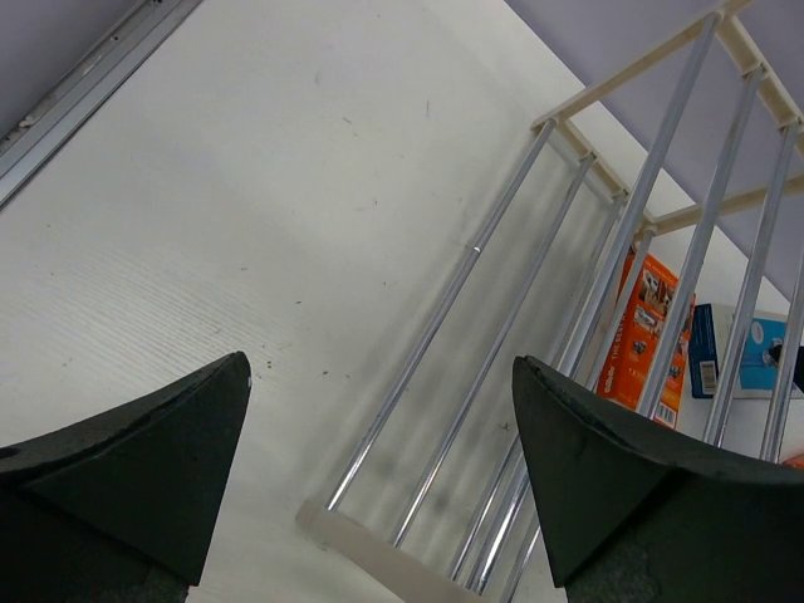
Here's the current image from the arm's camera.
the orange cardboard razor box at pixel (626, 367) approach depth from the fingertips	19.2 cm
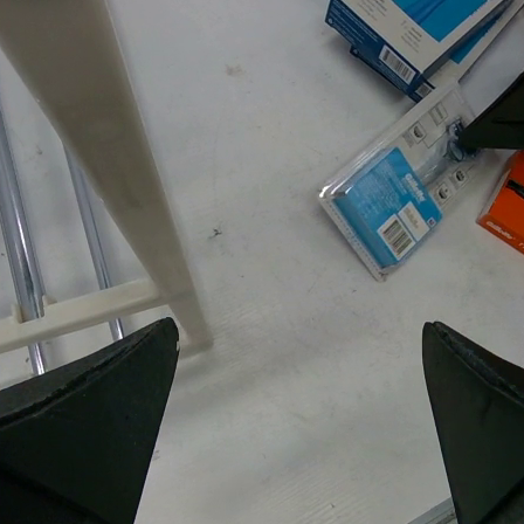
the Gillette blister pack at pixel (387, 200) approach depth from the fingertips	22.4 cm
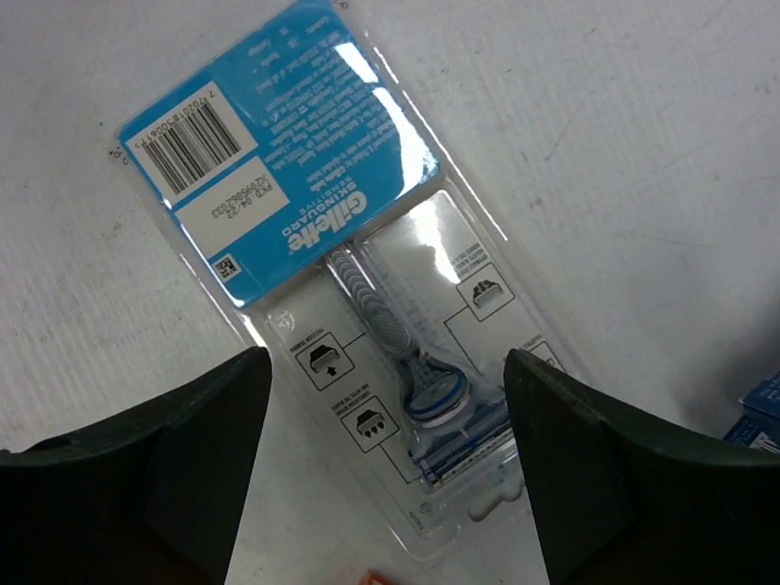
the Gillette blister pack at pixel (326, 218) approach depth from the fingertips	3.3 cm
